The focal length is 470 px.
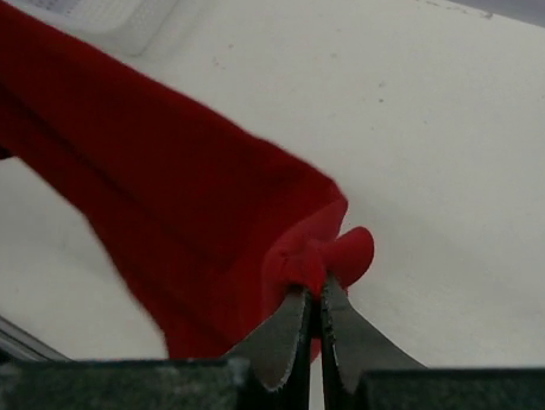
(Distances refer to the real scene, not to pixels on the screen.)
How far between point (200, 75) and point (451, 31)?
0.385m

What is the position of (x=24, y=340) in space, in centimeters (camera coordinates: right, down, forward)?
(-31.4, 17.2, 62.1)

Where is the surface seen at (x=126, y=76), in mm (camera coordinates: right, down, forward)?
(-104, -92, 347)

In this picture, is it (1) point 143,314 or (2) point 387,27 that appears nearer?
(1) point 143,314

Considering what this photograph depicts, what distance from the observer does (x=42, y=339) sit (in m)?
0.619

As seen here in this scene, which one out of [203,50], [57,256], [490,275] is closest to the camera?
[490,275]

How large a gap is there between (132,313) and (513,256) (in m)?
0.475

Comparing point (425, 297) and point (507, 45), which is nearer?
point (425, 297)

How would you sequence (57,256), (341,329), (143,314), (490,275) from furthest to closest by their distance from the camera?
(57,256) → (143,314) → (490,275) → (341,329)

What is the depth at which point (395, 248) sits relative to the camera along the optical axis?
1.852ft

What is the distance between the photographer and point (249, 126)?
67.8 centimetres

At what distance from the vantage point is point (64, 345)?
1.998 ft

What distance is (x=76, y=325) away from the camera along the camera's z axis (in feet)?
2.019

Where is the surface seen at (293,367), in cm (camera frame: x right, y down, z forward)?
(0.4, 2.8, 7.9)

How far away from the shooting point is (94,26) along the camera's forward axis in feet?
2.210

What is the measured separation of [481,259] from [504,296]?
0.050m

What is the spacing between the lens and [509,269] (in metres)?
0.525

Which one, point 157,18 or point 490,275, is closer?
point 490,275

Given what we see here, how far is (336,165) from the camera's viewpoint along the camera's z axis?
62.6 cm

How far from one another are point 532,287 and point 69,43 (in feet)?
1.703

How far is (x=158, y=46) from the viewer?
2.533 ft

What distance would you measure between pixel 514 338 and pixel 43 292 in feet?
1.942

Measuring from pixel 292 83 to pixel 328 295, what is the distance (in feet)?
1.986
